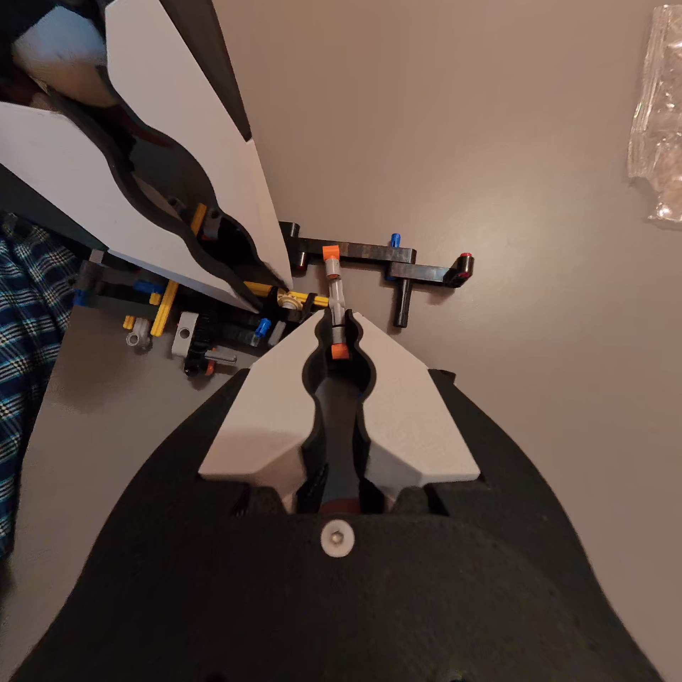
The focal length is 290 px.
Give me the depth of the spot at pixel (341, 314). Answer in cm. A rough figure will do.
15 centimeters
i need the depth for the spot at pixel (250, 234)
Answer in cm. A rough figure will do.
12 centimeters
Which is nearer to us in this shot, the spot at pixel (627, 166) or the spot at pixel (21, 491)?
the spot at pixel (627, 166)
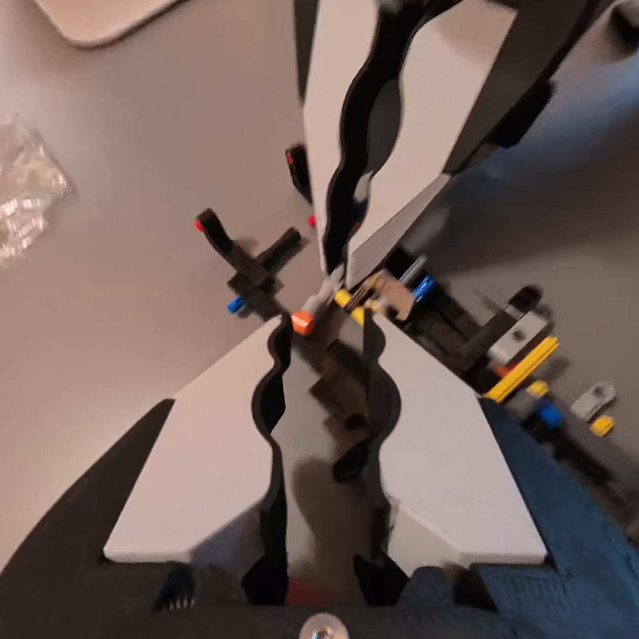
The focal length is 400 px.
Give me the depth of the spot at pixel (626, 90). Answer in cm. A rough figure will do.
21 centimeters
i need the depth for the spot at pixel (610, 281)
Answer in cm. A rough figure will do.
17 centimeters
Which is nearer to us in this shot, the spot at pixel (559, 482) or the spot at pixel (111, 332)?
the spot at pixel (559, 482)
